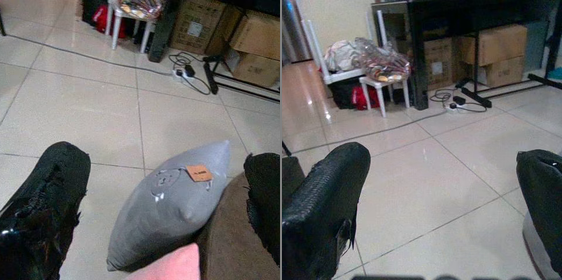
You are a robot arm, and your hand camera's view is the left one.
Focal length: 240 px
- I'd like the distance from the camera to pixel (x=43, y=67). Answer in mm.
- Close to 1239 mm.
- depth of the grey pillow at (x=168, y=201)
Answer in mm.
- The depth is 443 mm.
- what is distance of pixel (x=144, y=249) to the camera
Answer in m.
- It's 0.535 m away.
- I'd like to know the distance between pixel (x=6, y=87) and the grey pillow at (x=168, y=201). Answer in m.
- Looks like 0.968 m.
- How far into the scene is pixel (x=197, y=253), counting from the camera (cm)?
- About 40.2 cm.
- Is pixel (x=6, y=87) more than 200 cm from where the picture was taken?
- No.
